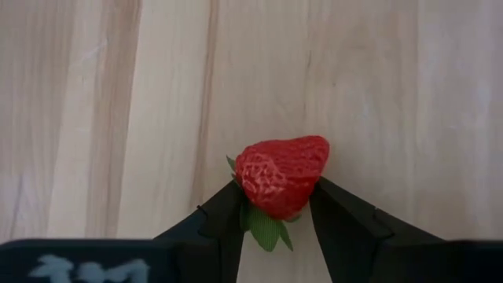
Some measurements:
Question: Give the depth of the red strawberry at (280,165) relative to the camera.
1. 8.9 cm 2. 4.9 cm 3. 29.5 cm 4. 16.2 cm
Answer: 1

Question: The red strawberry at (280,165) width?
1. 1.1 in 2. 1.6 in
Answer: 1

